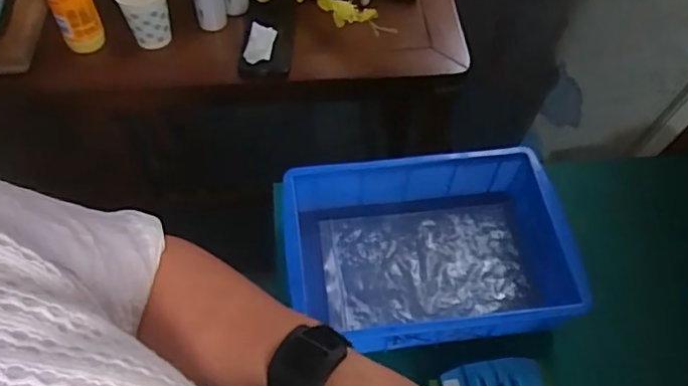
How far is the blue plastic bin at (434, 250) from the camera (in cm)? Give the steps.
Endpoints: (282, 269), (574, 238)
Real span ≈ 31.9 cm
Apparent span = √((574 − 282)² + (269 − 238)²) = 294 px
Focal length ≈ 570 px
Distance from the camera = focal length × real span / apparent span = 570 × 31.9 / 294 = 61.8 cm
